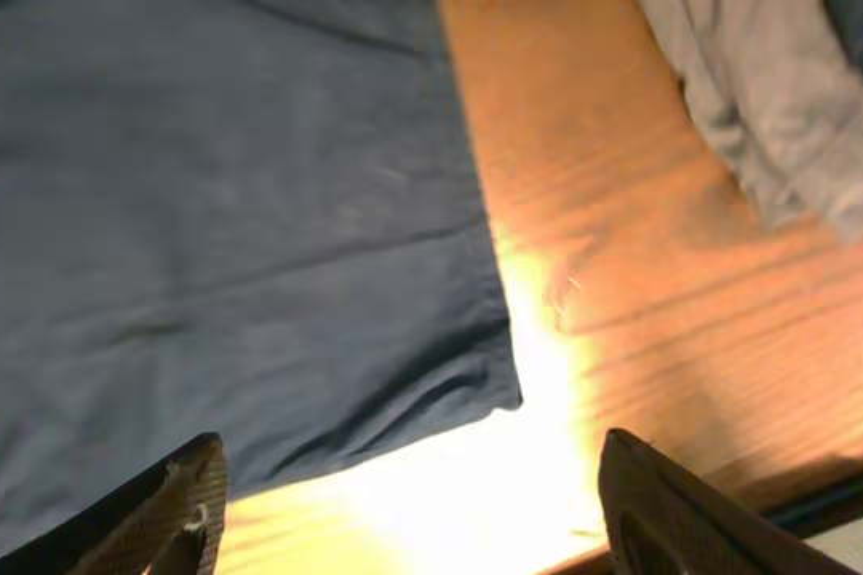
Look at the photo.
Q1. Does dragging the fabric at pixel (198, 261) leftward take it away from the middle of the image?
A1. Yes.

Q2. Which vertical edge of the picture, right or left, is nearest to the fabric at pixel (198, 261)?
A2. Left.

